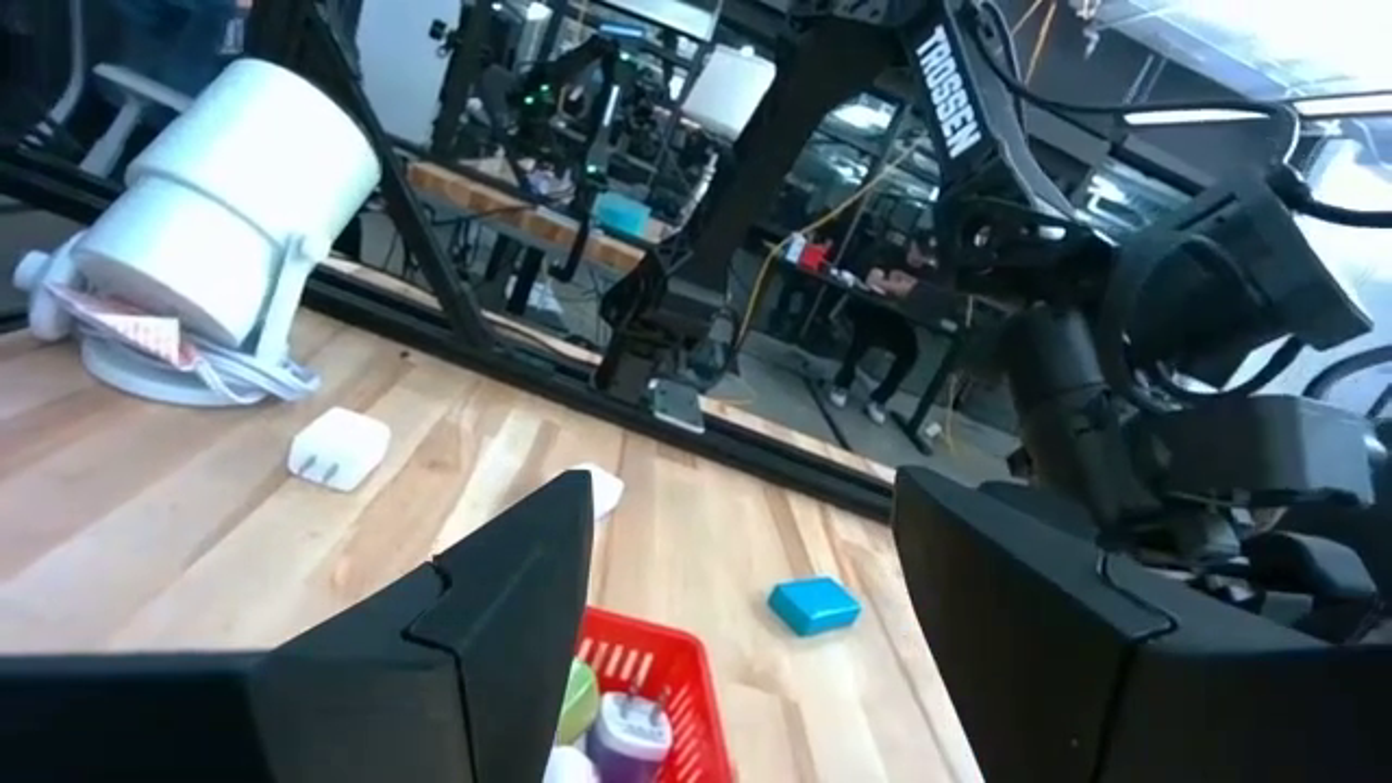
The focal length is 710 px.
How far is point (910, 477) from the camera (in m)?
0.102
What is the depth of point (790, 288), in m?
4.361
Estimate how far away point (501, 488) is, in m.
0.476
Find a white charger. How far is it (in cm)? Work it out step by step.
Pixel: (340, 444)
Edges: (325, 486), (351, 412)
Apparent span = √((351 - 325)² + (486 - 412)²) = 78 px
Physical span ≈ 4.7 cm
Depth = focal length · physical span / apparent span = 710 · 4.7 / 78 = 42.8 cm
